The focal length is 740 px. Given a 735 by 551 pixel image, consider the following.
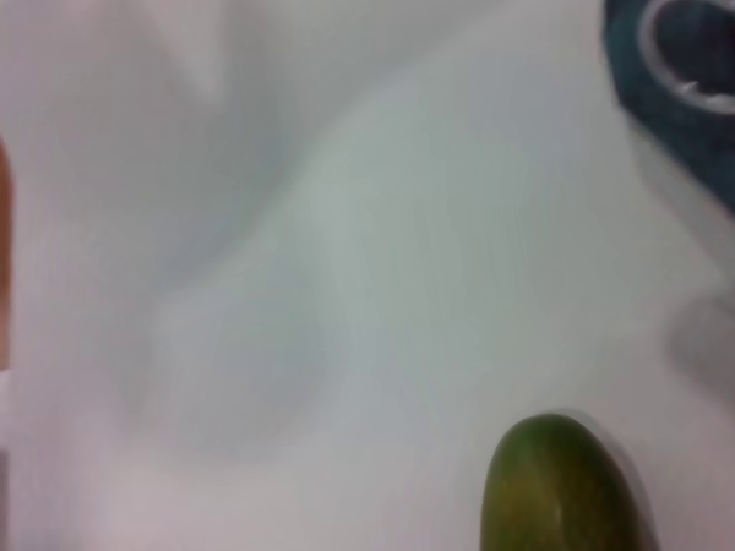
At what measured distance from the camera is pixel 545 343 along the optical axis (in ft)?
0.69

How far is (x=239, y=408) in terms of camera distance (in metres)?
0.22

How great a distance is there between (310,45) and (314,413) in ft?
0.41

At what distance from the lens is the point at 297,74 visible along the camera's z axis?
9.91 inches

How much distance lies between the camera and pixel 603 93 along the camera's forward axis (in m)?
0.23

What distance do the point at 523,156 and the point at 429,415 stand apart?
0.08 m

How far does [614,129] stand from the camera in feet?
0.73

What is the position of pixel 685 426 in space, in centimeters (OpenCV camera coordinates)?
(8.4, 4.0, 19.5)

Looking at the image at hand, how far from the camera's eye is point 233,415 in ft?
0.73

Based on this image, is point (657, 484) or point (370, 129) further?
point (370, 129)

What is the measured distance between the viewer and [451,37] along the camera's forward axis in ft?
0.81

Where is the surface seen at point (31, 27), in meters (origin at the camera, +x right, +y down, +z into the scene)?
(-0.122, -0.090, 0.276)

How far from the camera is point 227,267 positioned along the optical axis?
9.35 inches

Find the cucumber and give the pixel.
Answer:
(560, 501)

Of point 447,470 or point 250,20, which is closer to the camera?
point 447,470

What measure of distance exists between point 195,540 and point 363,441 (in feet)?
0.18

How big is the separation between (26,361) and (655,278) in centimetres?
19.4
